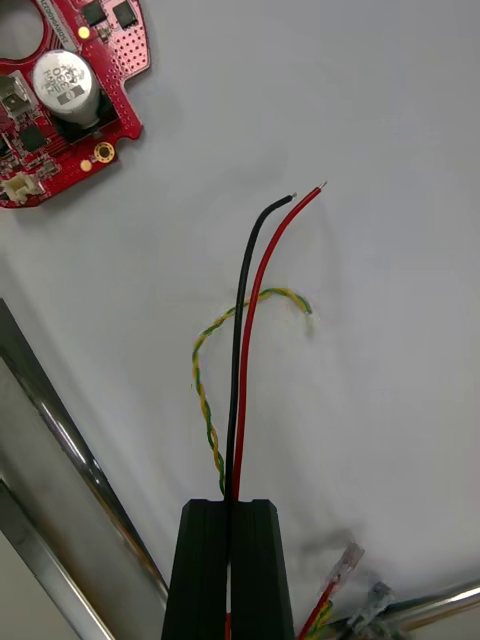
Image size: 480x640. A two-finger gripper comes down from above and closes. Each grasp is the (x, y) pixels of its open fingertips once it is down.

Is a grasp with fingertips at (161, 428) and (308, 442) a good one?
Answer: Yes

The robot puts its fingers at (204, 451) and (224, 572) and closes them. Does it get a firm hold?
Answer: No

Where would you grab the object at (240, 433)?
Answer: [[166, 417], [305, 431]]

